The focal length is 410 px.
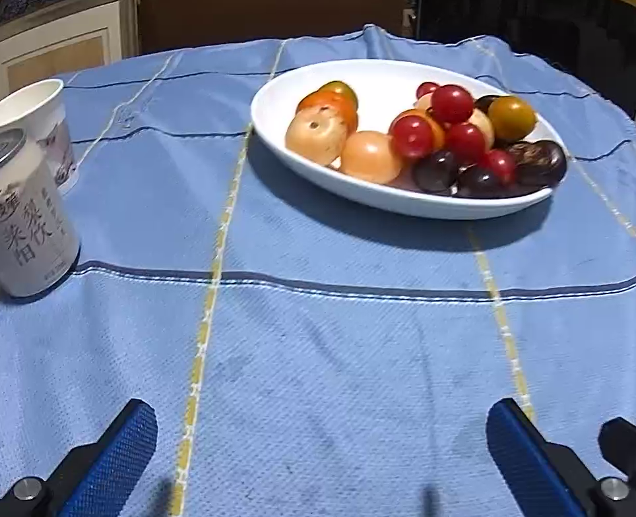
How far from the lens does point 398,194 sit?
8.61 inches

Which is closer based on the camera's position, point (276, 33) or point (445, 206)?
point (445, 206)

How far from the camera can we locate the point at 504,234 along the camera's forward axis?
0.254m

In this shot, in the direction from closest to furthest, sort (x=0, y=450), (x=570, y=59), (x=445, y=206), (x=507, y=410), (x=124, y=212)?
(x=507, y=410), (x=0, y=450), (x=445, y=206), (x=124, y=212), (x=570, y=59)

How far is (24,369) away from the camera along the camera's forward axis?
17.2cm

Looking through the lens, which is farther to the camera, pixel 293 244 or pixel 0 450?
pixel 293 244

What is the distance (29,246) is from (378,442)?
20.9 centimetres

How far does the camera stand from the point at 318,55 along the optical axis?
0.495 m

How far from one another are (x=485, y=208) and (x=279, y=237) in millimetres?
123

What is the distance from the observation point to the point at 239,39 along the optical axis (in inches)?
44.51

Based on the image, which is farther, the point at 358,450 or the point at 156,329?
the point at 156,329

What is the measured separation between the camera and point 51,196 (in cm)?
19.5

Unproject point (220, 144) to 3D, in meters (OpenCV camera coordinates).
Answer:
(-0.081, -0.096, 0.324)

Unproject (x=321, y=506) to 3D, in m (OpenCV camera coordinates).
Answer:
(0.001, 0.097, 0.138)

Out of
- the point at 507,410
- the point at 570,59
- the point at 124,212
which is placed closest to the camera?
the point at 507,410

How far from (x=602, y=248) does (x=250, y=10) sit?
119.7 centimetres

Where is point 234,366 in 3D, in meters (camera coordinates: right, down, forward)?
(-0.039, 0.050, 0.182)

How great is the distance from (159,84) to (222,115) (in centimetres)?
14.7

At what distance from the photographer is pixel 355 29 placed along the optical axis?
3.743 feet

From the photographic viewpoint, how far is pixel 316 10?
1093 mm

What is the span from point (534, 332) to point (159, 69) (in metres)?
0.526

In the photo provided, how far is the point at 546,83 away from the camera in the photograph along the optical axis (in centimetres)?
49.1

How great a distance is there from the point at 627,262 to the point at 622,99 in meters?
1.511
